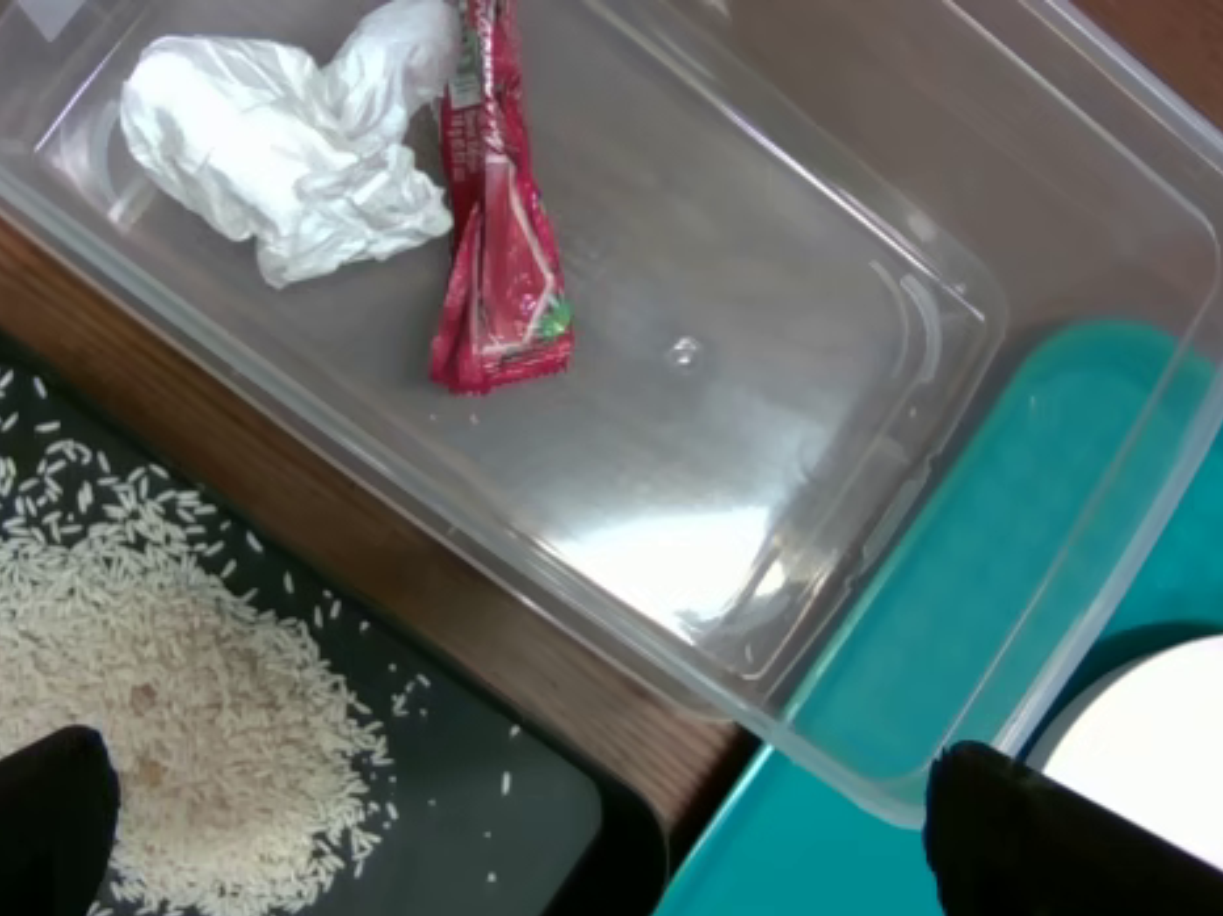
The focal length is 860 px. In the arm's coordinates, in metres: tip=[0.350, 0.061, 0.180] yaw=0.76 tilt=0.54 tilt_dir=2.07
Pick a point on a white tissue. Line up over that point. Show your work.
White tissue: at (263, 132)
Spot straight below the gripper: (434, 616)
Error right in the picture ≈ -0.049 m
Error up in the picture ≈ 0.130 m
Picture right, in the arm's axes = (cos(yaw), sin(yaw)) = (cos(0.76), sin(0.76)) = (0.725, 0.689)
Picture up, in the arm's axes = (-sin(yaw), cos(yaw)) = (-0.689, 0.725)
Move = error right × picture right + error up × picture up = -0.049 × (0.725, 0.689) + 0.130 × (-0.689, 0.725) = (-0.125, 0.060) m
Target = tip + move = (0.350, 0.061) + (-0.125, 0.060) = (0.225, 0.121) m
Distance to move = √((-0.125)² + 0.060²) = 0.139 m
Lined up to begin with (within 0.02 m)? 0.139 ≥ 0.02, so no
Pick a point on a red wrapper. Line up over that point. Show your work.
Red wrapper: at (507, 337)
Spot straight below the gripper: (434, 616)
Error right in the picture ≈ 0.018 m
Error up in the picture ≈ 0.085 m
Picture right, in the arm's axes = (cos(yaw), sin(yaw)) = (cos(0.76), sin(0.76)) = (0.725, 0.689)
Picture up, in the arm's axes = (-sin(yaw), cos(yaw)) = (-0.689, 0.725)
Move = error right × picture right + error up × picture up = 0.018 × (0.725, 0.689) + 0.085 × (-0.689, 0.725) = (-0.046, 0.074) m
Target = tip + move = (0.350, 0.061) + (-0.046, 0.074) = (0.304, 0.135) m
Distance to move = √((-0.046)² + 0.074²) = 0.087 m
Lined up to begin with (within 0.02 m)? 0.087 ≥ 0.02, so no
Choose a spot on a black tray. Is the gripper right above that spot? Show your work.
Black tray: at (570, 828)
Spot straight below the gripper: (434, 616)
Error right in the picture ≈ 0.045 m
Error up in the picture ≈ -0.069 m
Picture right, in the arm's axes = (cos(yaw), sin(yaw)) = (cos(0.76), sin(0.76)) = (0.725, 0.689)
Picture up, in the arm's axes = (-sin(yaw), cos(yaw)) = (-0.689, 0.725)
Move = error right × picture right + error up × picture up = 0.045 × (0.725, 0.689) + (-0.069) × (-0.689, 0.725) = (0.080, -0.019) m
Target = tip + move = (0.350, 0.061) + (0.080, -0.019) = (0.430, 0.042) m
Distance to move = √(0.080² + (-0.019)²) = 0.082 m
Lined up (within 0.02 m)? 0.082 ≥ 0.02, so no
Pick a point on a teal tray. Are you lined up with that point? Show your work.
Teal tray: at (804, 870)
Spot straight below the gripper: (434, 616)
Error right in the picture ≈ 0.126 m
Error up in the picture ≈ -0.087 m
Picture right, in the arm's axes = (cos(yaw), sin(yaw)) = (cos(0.76), sin(0.76)) = (0.725, 0.689)
Picture up, in the arm's axes = (-sin(yaw), cos(yaw)) = (-0.689, 0.725)
Move = error right × picture right + error up × picture up = 0.126 × (0.725, 0.689) + (-0.087) × (-0.689, 0.725) = (0.151, 0.024) m
Target = tip + move = (0.350, 0.061) + (0.151, 0.024) = (0.501, 0.085) m
Distance to move = √(0.151² + 0.024²) = 0.153 m
Lined up (within 0.02 m)? 0.153 ≥ 0.02, so no
